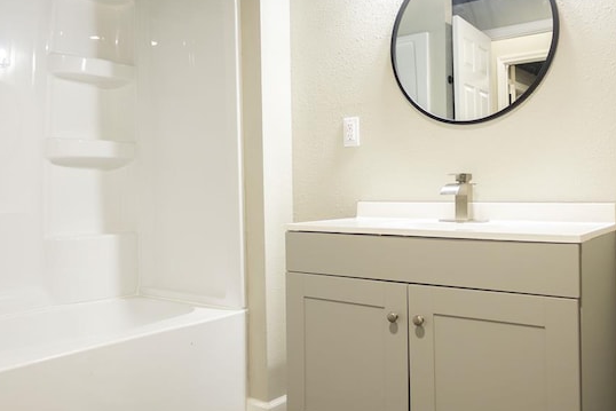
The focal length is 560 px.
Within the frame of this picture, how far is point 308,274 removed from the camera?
1861 mm

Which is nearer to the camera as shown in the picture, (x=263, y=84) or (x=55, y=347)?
(x=55, y=347)

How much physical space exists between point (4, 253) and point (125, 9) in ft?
4.28

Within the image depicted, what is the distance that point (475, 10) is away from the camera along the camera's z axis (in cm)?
196

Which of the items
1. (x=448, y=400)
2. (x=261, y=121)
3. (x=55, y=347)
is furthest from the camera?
(x=261, y=121)

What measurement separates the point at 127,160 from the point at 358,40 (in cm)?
131

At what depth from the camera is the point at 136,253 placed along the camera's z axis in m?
2.83

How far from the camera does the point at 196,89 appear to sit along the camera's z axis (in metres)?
2.55

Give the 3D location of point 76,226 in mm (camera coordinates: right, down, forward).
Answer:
(-1084, 96, 2664)

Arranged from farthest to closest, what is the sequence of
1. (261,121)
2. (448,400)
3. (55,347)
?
(261,121) > (55,347) > (448,400)

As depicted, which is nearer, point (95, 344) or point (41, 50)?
point (95, 344)

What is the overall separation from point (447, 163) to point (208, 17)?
1245 millimetres

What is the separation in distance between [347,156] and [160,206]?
3.24 feet

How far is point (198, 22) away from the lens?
99.8 inches

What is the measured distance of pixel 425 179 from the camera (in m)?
2.10

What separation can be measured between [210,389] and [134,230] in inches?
39.0

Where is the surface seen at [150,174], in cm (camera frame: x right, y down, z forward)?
(-77, -15, 278)

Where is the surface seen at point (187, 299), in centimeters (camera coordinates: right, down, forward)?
(-55, 43, 259)

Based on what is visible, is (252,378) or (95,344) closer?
(95,344)

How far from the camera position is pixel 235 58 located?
7.78 ft

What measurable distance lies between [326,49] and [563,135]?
103 centimetres

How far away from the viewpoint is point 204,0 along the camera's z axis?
8.21 feet

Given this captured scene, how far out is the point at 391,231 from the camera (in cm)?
167
